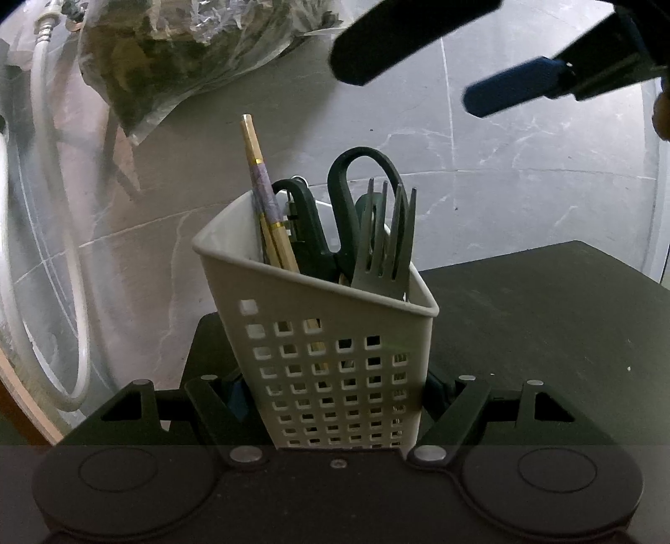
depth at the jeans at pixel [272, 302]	No jeans in this image.
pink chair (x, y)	Can't see any pink chair.
